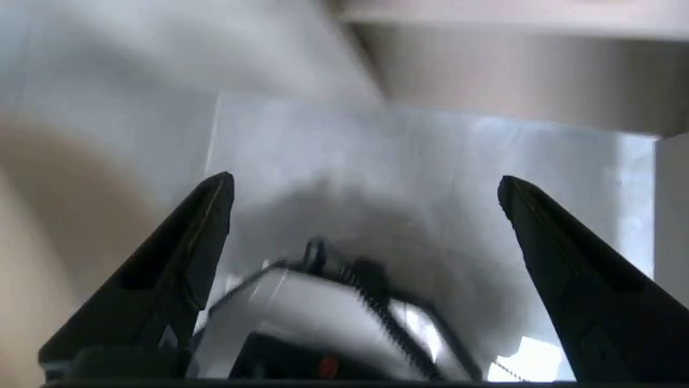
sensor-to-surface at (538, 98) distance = 516 millimetres.
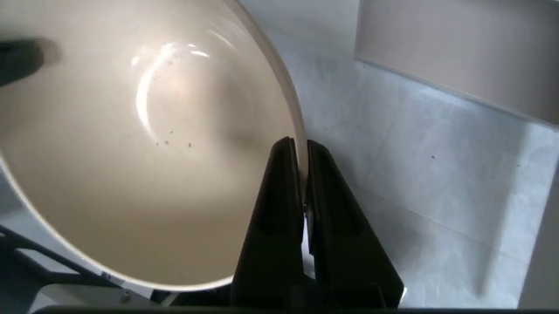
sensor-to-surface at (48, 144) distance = 162 millimetres.
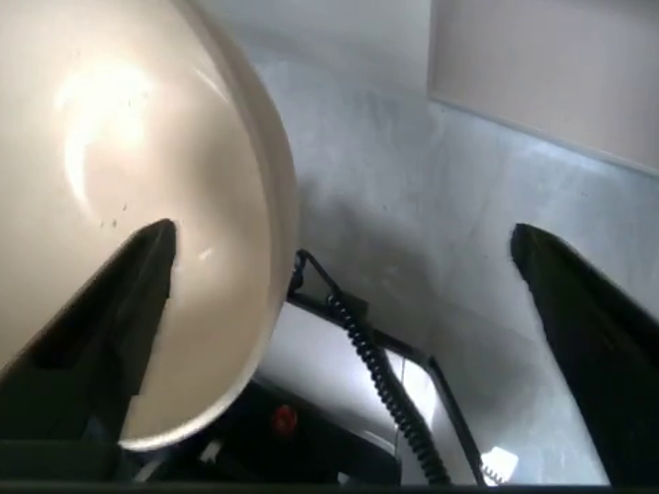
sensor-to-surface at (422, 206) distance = 669 millimetres.
